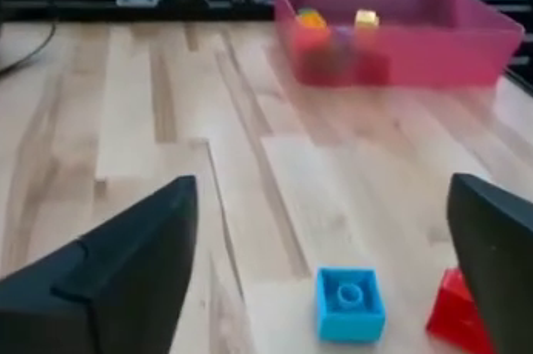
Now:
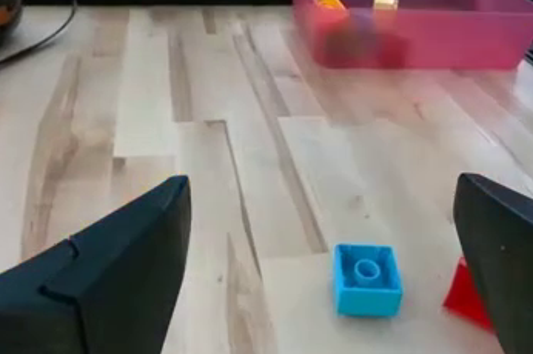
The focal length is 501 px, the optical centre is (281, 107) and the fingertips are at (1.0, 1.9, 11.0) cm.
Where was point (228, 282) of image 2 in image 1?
[211, 306]
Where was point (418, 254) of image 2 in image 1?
[399, 278]
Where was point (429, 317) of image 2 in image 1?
[411, 343]
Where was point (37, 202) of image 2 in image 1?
[17, 224]
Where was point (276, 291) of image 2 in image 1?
[258, 317]
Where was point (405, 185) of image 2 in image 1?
[387, 206]
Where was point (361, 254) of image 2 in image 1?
[343, 278]
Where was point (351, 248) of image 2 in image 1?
[334, 272]
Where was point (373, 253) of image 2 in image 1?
[356, 277]
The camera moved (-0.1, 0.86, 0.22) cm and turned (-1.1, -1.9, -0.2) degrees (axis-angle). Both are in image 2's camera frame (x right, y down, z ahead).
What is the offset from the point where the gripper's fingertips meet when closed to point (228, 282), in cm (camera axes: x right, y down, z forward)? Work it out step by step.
Match in image 1: (211, 306)
Lens distortion: small, but the parallax is too slight for a reliable depth
Estimated depth ≈ 27.4 cm
Right of the camera = (x − centre x) × depth / focal length = (228 − 281) × 27.4 / 501 = -2.9 cm
Down from the camera = (y − centre y) × depth / focal length = (282 − 107) × 27.4 / 501 = 9.6 cm
Offset = (right, down, depth) − fingertips = (-2.9, 9.6, 27.4) − (1.0, 1.9, 11.0) = (-3.9, 7.7, 16.4) cm
Between the fingers? no
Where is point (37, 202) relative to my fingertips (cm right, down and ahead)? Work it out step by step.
Match in image 1: (17, 224)
Lens distortion: small, but the parallax is too slight for a reliable depth
Estimated depth ≈ 31.4 cm
Right of the camera = (x − centre x) × depth / focal length = (37 − 281) × 31.4 / 501 = -15.3 cm
Down from the camera = (y − centre y) × depth / focal length = (202 − 107) × 31.4 / 501 = 6.0 cm
Offset = (right, down, depth) − fingertips = (-15.3, 6.0, 31.4) − (1.0, 1.9, 11.0) = (-16.3, 4.1, 20.4) cm
Between the fingers? no
